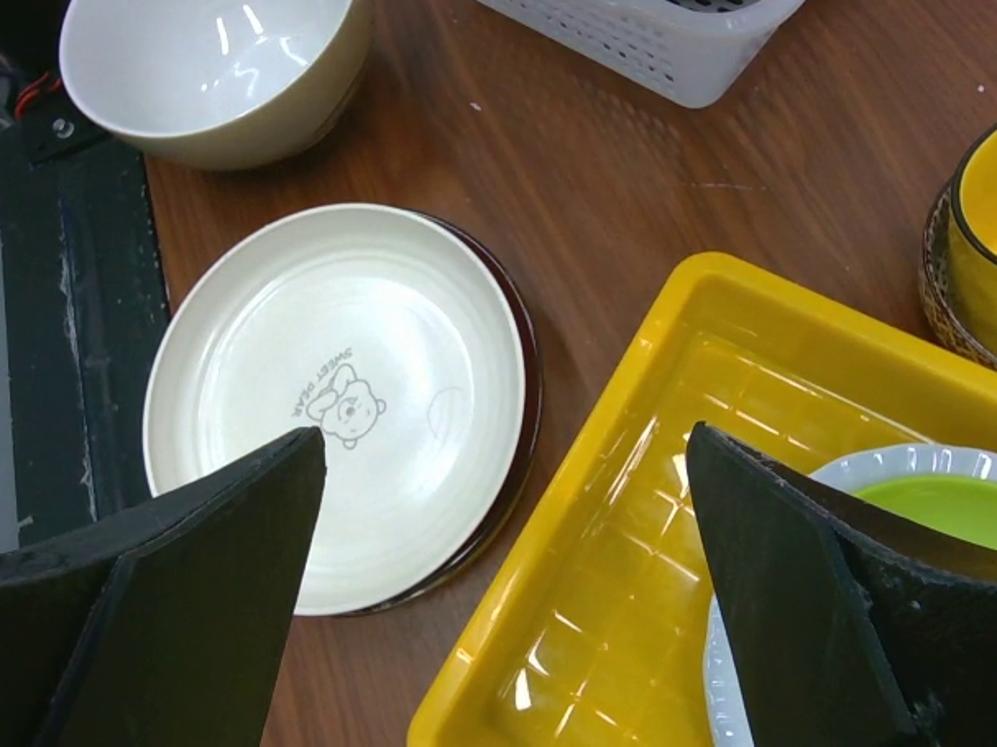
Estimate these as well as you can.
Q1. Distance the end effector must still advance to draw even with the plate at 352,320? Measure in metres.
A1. 0.150 m

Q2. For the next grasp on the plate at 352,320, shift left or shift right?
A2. Left

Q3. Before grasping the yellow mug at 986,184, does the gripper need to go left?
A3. Nope

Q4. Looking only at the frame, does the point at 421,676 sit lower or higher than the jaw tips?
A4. Lower

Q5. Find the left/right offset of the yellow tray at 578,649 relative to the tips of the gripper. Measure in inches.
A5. 1.3 in right

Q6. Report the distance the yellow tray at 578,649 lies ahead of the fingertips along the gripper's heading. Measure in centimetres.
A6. 0.7 cm

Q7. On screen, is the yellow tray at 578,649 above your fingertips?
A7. Nope

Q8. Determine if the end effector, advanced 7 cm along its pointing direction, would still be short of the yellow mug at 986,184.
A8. Yep

